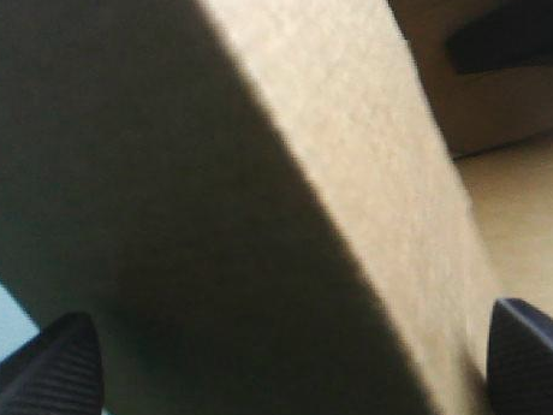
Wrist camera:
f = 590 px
What's the distance between pixel (93, 106) and pixel (283, 324)? Give it in inches. Round it.

2 in.

What's the distance between pixel (172, 155) and pixel (7, 336)? Give it in inches. Round it.

14 in.

What's the distance between pixel (156, 45) and pixel (111, 321)? Give it in inches. Round it.

2 in.

Find the depth of pixel (156, 45). Give it in inches. Round it.

3 in.

How far away from the viewer does pixel (93, 106) sit? Give it in inches. Round it.

4 in.

Estimate the camera's range to pixel (112, 183). Give it in inches. Round it.

4 in.

How far is pixel (7, 336) from me, looking through this camera? Give it in inches. Round it.

15 in.

Depth estimate for pixel (172, 155), please. Give it in inches. Round it.

4 in.

